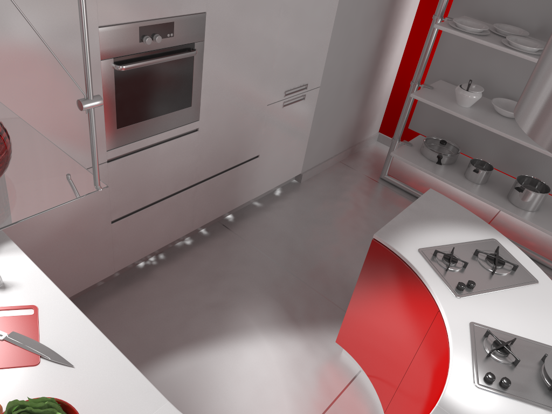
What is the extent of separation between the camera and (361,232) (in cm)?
364

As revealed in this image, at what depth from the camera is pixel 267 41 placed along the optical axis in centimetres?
284

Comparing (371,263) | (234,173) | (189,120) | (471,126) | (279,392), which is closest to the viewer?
(371,263)

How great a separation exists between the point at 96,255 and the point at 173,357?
0.70 metres

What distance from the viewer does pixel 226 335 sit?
2.69m

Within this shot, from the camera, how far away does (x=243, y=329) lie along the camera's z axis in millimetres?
2740

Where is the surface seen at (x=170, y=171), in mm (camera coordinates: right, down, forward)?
(-607, -202, 2738)

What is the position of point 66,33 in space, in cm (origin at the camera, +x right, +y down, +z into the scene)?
(-82, -68, 188)

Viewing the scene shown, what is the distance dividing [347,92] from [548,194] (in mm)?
1755

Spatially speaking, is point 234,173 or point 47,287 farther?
point 234,173

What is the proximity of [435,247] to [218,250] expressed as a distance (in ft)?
5.07

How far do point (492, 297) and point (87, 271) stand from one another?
2035 millimetres

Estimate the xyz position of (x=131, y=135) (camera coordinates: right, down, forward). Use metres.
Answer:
(-0.72, -0.36, 2.39)

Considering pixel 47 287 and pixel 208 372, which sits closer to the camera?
pixel 47 287

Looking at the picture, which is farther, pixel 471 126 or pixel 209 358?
pixel 471 126

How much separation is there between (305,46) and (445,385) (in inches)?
90.7

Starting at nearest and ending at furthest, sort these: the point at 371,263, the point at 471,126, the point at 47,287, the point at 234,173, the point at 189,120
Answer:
the point at 47,287
the point at 371,263
the point at 189,120
the point at 234,173
the point at 471,126

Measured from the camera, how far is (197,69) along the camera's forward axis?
251 cm

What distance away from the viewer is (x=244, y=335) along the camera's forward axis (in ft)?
8.88

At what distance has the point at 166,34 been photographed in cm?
225

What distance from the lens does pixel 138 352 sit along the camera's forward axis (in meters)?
2.51

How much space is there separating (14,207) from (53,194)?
0.07 meters

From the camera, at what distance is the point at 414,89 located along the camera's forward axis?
3.78 m
